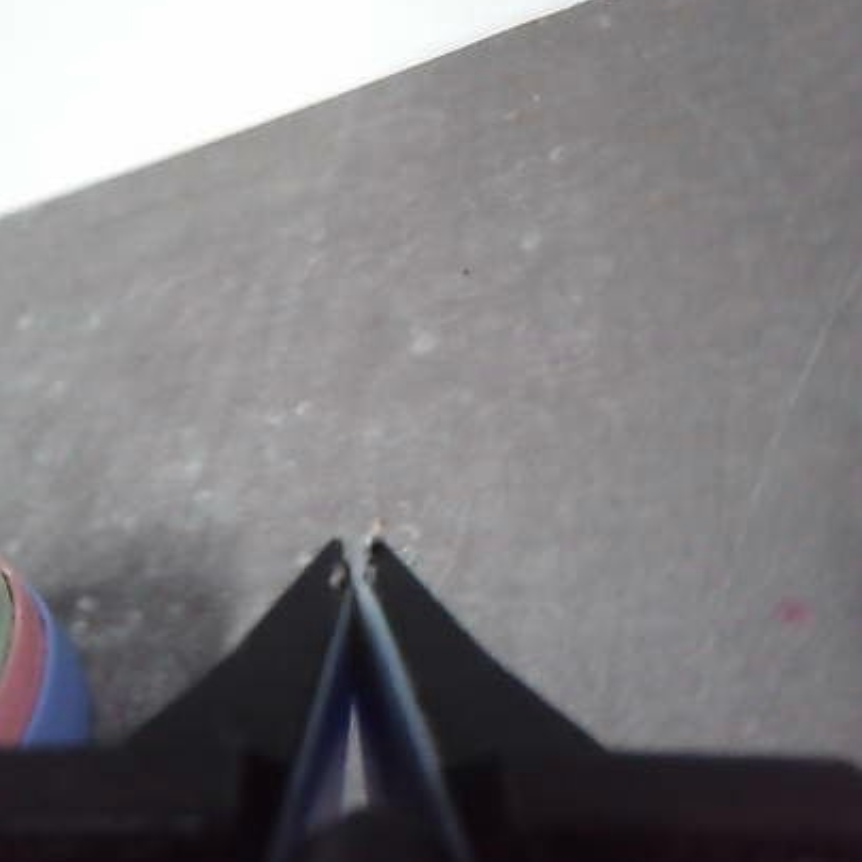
- Is the red bowl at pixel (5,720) positioned to the left or right of the gripper in this frame?
- left
- How big a vertical shift, in the gripper's frame, aims the gripper at the red bowl?
- 16.2 cm down
- What is the forward (approach-axis) distance from the jaw tips to the red bowl?
- 15.6 cm
